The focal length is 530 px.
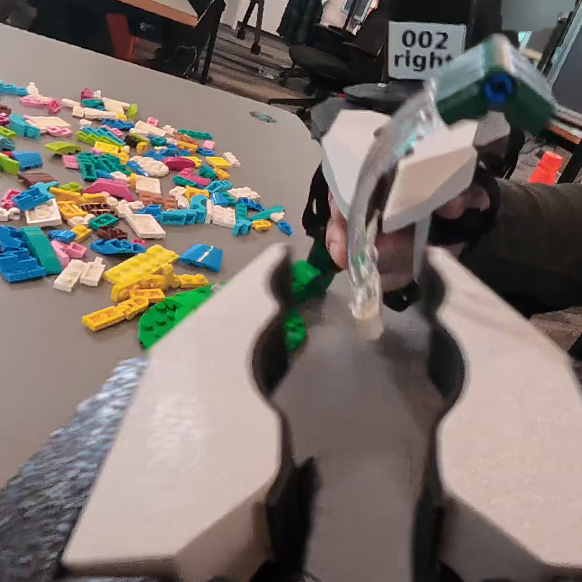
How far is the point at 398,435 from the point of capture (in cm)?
24.7

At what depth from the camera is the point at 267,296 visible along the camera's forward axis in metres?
0.112

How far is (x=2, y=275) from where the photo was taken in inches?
10.35

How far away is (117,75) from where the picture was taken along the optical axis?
617 millimetres

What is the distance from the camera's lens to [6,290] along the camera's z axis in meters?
0.258

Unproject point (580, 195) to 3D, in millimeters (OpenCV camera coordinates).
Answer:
(228, -74, 390)

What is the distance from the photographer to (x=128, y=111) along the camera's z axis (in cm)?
51.1

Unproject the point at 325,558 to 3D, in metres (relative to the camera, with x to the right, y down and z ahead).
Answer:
(0.013, 0.094, 0.182)

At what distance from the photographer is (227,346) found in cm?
9.9

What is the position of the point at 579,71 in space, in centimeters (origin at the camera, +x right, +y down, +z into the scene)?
(50.7, -38.2, 87.4)

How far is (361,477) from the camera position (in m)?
0.219

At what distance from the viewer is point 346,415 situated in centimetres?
24.9

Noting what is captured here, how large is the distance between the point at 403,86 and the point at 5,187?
0.238 metres
